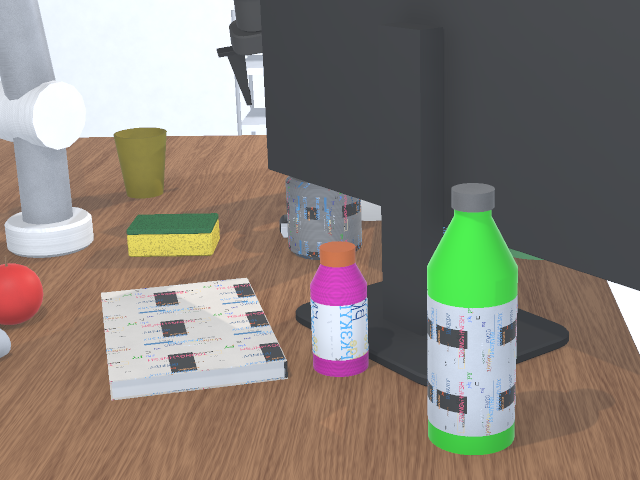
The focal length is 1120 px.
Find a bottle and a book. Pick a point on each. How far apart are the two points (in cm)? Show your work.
Bottle: pixel (472, 330), depth ≈ 77.8 cm
Book: pixel (188, 339), depth ≈ 98.8 cm
Difference across the image ≈ 22.4 cm
Depth difference = 98.8 − 77.8 = 21.0 cm
Total distance = √(difference across the image² + depth difference²) = √(22.4² + 21.0²) = 30.7 cm
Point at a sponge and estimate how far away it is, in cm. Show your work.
Pixel: (173, 235)
Edge pixels: (127, 235), (219, 234)
Apparent size = √((219 − 127)² + (235 − 234)²) = 92 px
Physical size ≈ 10.4 cm
Distance from the camera = focal length × physical size / apparent size = 1120 × 10.4 / 92 = 126.6 cm
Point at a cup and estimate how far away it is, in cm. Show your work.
Pixel: (142, 160)
Edge pixels: (120, 162), (164, 162)
Apparent size = 164 − 120 = 44 px
Physical size ≈ 5.8 cm
Distance from the camera = focal length × physical size / apparent size = 1120 × 5.8 / 44 = 147.6 cm
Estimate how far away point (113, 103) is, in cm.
417.9
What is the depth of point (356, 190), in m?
1.077
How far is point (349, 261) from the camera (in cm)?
92.5
